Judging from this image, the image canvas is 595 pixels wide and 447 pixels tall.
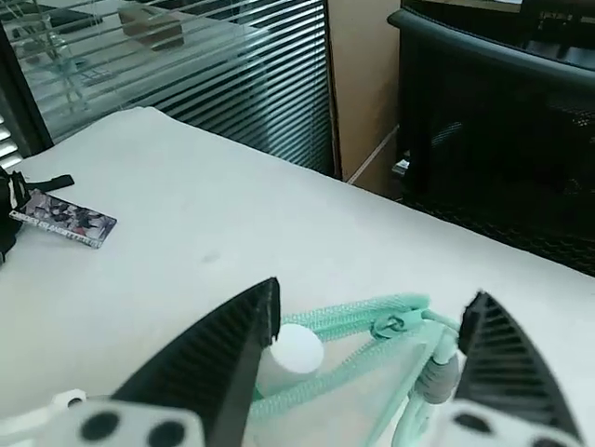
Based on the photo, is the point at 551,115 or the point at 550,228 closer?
the point at 551,115

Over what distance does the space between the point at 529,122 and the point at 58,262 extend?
56.9cm

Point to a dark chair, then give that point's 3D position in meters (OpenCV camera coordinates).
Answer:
(502, 120), at (0.243, -0.128, 0.524)

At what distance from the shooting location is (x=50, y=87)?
2.187 ft

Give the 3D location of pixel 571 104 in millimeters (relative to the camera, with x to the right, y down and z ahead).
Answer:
(272, -122, 432)

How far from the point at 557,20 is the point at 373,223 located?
2.938 ft

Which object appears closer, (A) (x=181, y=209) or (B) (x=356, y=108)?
(A) (x=181, y=209)

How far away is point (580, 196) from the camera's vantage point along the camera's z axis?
1.791 ft

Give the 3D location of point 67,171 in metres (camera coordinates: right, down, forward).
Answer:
(-0.346, -0.075, 0.609)

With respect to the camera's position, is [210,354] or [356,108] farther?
[356,108]

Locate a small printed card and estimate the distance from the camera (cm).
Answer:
[66,219], 49.5 cm

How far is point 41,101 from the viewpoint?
66.2cm

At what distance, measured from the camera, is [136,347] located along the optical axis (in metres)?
0.392

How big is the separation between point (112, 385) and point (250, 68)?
0.820 metres

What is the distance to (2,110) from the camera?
23.69 inches

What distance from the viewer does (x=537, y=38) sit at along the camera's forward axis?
44.55 inches

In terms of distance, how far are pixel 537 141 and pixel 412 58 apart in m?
0.187

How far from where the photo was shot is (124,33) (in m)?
0.735

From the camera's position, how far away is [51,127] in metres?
0.682
